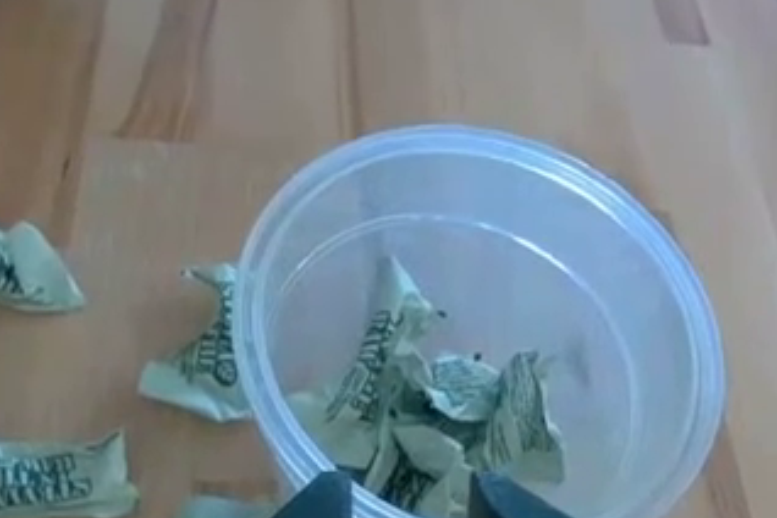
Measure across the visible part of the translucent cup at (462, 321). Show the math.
Actual size ≈ 10.4 cm
Opposite edges: (241, 286), (721, 362)
Size in pixels = √((721 − 241)² + (362 − 286)²) = 486 px
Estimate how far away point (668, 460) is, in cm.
16.0
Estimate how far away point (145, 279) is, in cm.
25.8
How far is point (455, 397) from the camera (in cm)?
20.9
